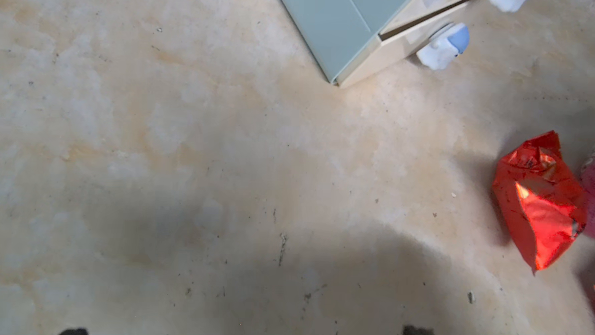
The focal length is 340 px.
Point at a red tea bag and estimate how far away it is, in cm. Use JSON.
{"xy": [538, 192], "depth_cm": 20.2}
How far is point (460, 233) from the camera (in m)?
0.22
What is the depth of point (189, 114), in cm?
19.3
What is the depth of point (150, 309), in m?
0.16
